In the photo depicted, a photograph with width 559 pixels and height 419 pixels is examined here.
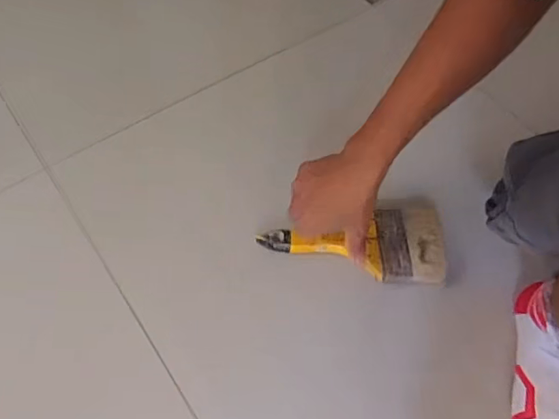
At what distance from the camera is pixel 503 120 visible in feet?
2.32

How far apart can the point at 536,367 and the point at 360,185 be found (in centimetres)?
25.4

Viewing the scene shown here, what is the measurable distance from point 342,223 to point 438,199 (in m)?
0.26

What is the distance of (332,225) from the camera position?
525mm

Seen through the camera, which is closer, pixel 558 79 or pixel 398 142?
pixel 398 142

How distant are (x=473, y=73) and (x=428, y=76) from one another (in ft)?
0.13

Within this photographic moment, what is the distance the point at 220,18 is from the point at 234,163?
18.11 inches

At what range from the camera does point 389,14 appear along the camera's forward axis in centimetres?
80.7

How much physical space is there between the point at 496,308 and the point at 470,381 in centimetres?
10.2

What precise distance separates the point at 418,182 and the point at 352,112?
0.20 meters

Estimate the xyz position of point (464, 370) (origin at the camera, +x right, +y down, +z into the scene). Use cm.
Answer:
(24.1, 21.0, 65.7)

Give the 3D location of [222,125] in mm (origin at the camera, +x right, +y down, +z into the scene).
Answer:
(-94, -138, 806)

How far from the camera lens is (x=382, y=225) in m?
0.60

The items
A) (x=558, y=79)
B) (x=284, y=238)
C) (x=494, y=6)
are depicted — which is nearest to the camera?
(x=494, y=6)

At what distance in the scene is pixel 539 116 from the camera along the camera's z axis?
0.70 m

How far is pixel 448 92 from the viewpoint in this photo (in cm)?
46.2

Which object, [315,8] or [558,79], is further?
[315,8]

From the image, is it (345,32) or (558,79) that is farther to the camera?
(345,32)

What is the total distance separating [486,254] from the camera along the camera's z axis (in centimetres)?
69.0

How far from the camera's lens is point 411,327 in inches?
27.85

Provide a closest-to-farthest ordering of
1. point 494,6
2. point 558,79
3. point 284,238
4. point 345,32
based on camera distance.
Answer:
point 494,6
point 284,238
point 558,79
point 345,32

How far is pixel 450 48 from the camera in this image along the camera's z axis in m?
0.44

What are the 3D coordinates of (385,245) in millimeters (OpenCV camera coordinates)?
(126, 43, 594)
